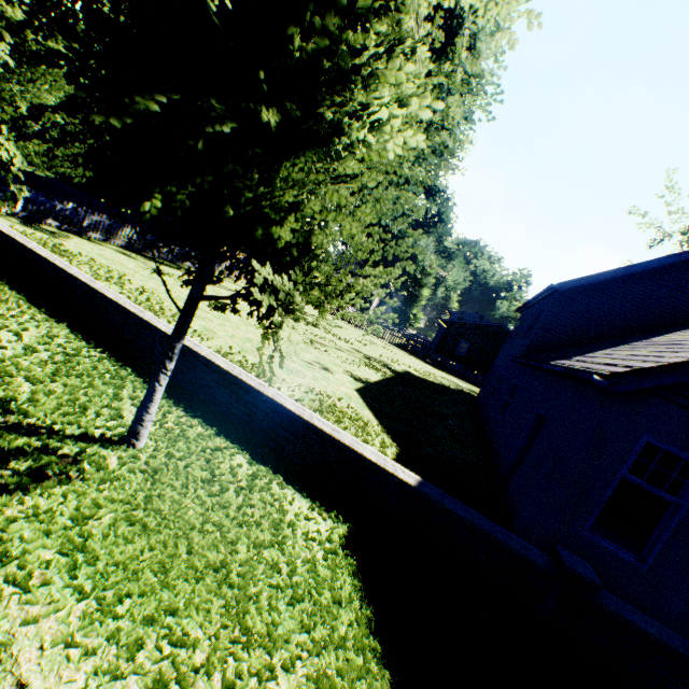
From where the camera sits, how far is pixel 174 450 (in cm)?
450

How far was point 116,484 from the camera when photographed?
3.61 meters

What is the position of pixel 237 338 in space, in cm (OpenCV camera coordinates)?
(-354, -20, 1138)

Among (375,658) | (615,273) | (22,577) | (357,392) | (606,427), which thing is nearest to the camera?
(22,577)

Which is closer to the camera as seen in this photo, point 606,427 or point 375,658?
point 375,658

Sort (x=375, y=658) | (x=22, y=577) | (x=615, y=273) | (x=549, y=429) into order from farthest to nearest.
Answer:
(x=615, y=273), (x=549, y=429), (x=375, y=658), (x=22, y=577)

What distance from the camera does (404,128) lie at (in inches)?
168

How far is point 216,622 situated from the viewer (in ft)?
9.21

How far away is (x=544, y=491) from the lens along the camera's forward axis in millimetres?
6301

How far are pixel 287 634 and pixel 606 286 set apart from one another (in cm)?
1692

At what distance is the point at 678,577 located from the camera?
5.66 m

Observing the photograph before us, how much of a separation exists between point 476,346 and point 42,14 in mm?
37991

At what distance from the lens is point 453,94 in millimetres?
27516

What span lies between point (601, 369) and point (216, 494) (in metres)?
6.54

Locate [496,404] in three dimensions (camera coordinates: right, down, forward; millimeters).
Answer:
(6816, 2673, 15414)

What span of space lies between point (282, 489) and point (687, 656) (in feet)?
16.9

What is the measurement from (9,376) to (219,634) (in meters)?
4.31

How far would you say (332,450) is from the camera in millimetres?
5457

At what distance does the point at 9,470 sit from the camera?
3.29m

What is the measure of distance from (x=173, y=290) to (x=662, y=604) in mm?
16209

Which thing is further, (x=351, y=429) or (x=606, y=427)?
(x=351, y=429)

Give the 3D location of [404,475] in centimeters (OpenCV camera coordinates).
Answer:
(89, 194, 512)

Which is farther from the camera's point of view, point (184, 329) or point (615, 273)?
point (615, 273)
